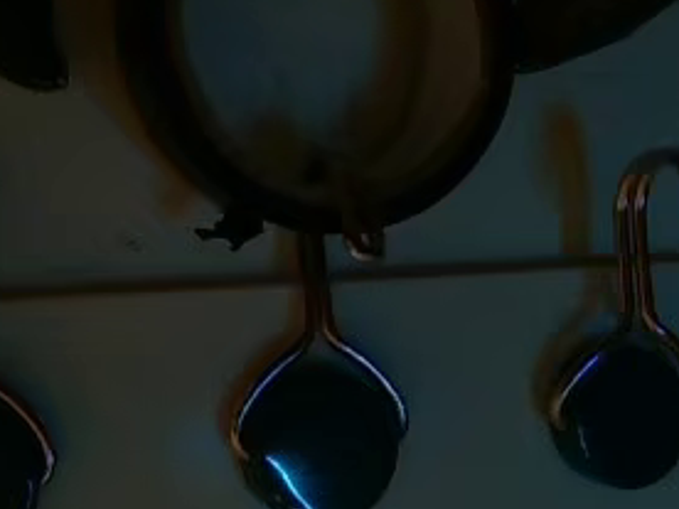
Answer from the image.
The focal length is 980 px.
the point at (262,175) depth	4.4 inches
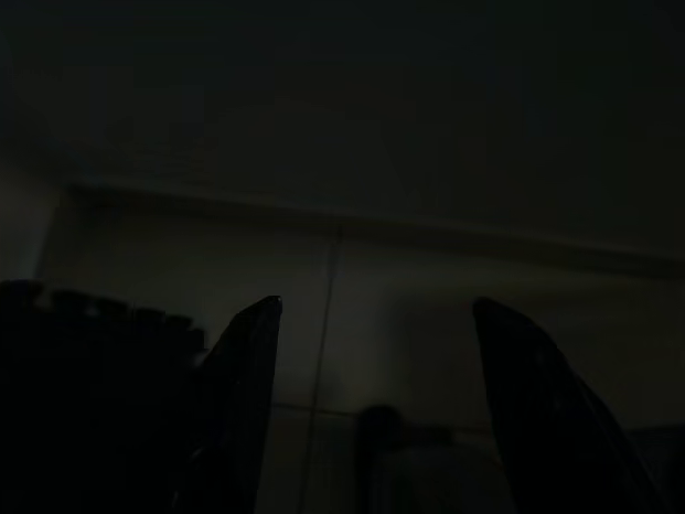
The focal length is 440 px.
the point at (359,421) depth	24.3 inches
